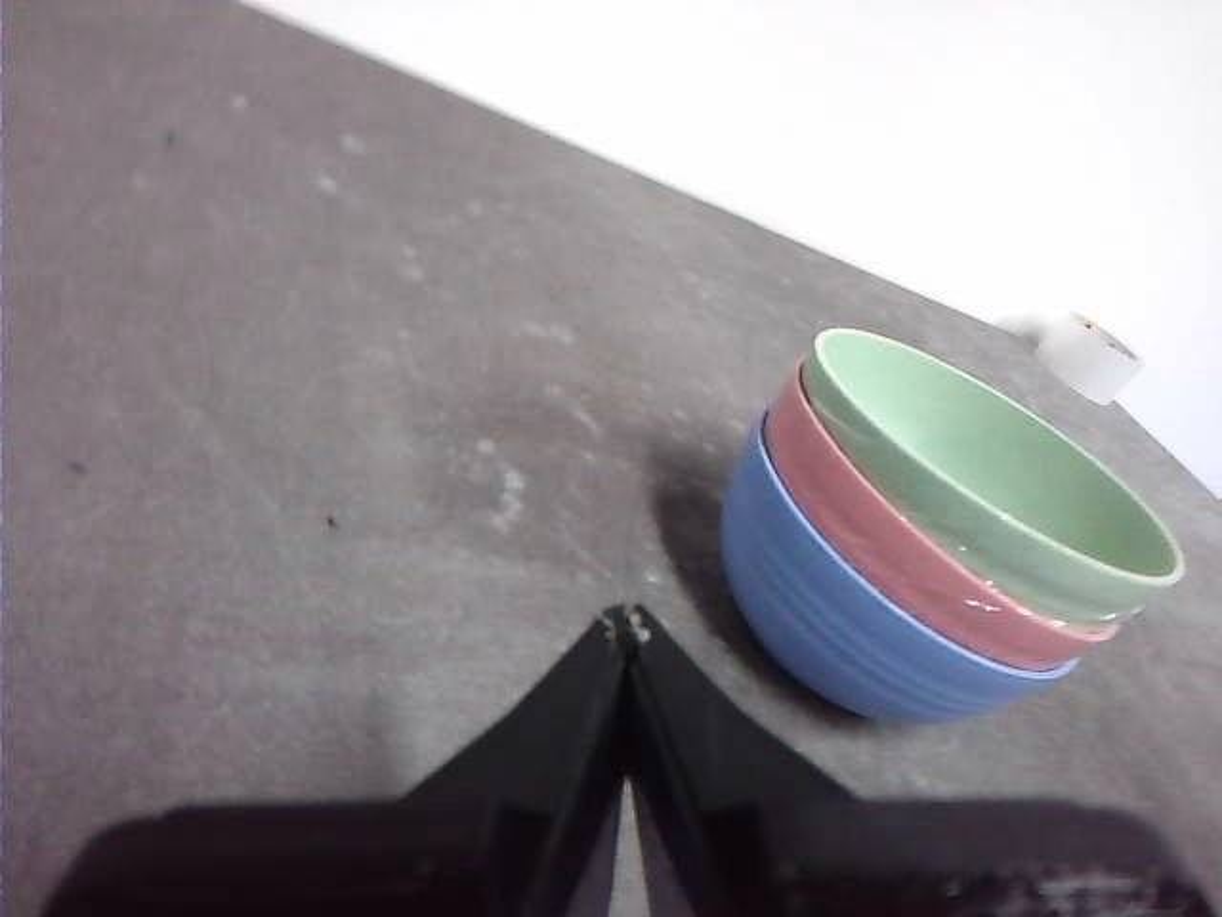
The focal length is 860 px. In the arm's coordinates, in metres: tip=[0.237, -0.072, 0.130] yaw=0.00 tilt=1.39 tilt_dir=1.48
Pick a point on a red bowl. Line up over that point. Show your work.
Red bowl: pixel (898, 554)
Where the gripper would land: below the image
Offset right in the image ≈ 0.110 m
Offset up in the image ≈ 0.116 m
Image right, in the arm's axes = (cos(yaw), sin(yaw)) = (cos(0.00), sin(0.00)) = (1.000, 0.000)
Image up, in the arm's axes = (-sin(yaw), cos(yaw)) = (0.000, 1.000)
Move = offset right * image right + offset up * image up = 0.110 * (1.000, 0.000) + 0.116 * (0.000, 1.000) = (0.110, 0.116) m
Goal = tip + move = (0.237, -0.072) + (0.110, 0.116) = (0.347, 0.044) m
Length of the move = sqrt(0.110^2 + 0.116^2) = 0.160 m
Lined up already (within 0.02 m)? 0.160 >= 0.02, so no
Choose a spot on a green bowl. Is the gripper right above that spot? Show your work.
Green bowl: pixel (984, 469)
Where the gripper would land: below the image
Offset right in the image ≈ 0.197 m
Offset up in the image ≈ 0.230 m
Image right, in the arm's axes = (cos(yaw), sin(yaw)) = (cos(0.00), sin(0.00)) = (1.000, 0.000)
Image up, in the arm's axes = (-sin(yaw), cos(yaw)) = (0.000, 1.000)
Move = offset right * image right + offset up * image up = 0.197 * (1.000, 0.000) + 0.230 * (0.000, 1.000) = (0.197, 0.230) m
Goal = tip + move = (0.237, -0.072) + (0.197, 0.230) = (0.434, 0.158) m
Length of the move = sqrt(0.197^2 + 0.230^2) = 0.303 m
Lined up (within 0.02 m)? 0.303 >= 0.02, so no
